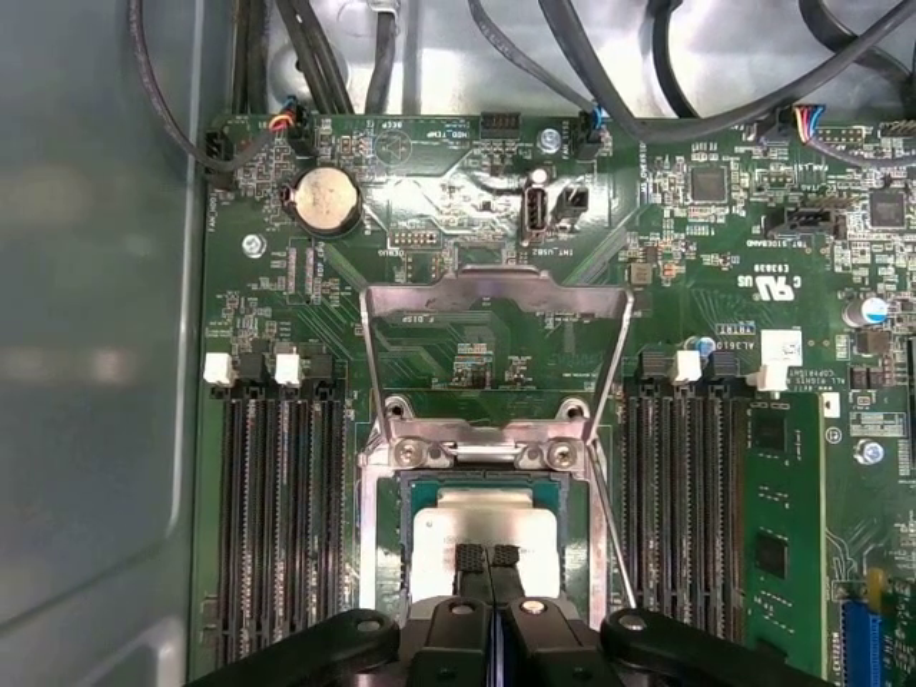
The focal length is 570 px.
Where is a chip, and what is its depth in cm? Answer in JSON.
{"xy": [885, 203], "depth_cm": 18.1}
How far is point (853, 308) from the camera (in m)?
0.17
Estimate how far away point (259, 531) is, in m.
0.17
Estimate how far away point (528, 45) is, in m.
0.20
